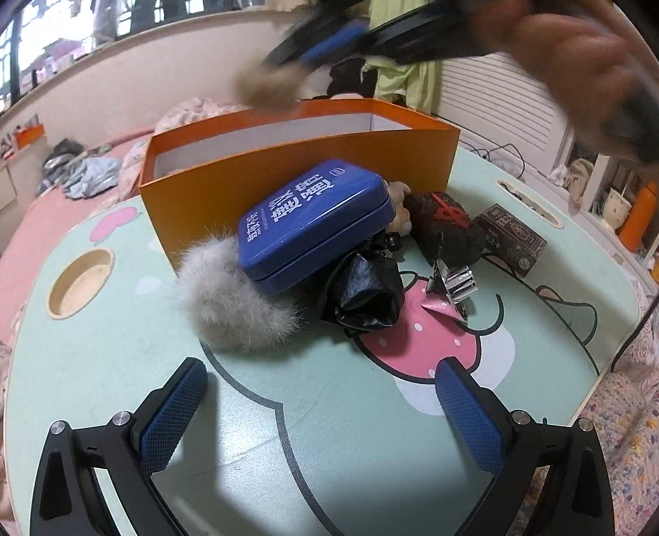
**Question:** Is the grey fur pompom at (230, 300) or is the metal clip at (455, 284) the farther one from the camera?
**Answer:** the metal clip

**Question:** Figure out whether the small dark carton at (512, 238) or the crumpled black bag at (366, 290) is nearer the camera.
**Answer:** the crumpled black bag

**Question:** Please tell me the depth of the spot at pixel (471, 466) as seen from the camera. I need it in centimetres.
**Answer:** 7 cm

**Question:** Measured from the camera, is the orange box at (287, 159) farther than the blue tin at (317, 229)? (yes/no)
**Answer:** yes

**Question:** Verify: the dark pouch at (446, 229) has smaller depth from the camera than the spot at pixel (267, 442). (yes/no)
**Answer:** no

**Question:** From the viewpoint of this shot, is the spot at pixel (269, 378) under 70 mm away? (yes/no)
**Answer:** no

